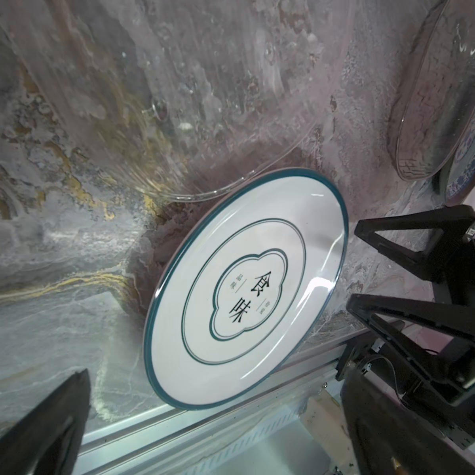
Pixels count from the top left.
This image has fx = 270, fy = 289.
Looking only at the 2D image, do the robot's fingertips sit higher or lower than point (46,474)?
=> The robot's fingertips are higher in the 2D image.
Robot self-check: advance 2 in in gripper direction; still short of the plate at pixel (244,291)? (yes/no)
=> Yes
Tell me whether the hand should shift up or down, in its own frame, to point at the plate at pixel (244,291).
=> The gripper should go down.
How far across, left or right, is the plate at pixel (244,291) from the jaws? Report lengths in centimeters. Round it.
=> It comes to 2 cm right.
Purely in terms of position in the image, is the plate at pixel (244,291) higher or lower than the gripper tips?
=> In the image, the plate at pixel (244,291) appears higher than the gripper tips.
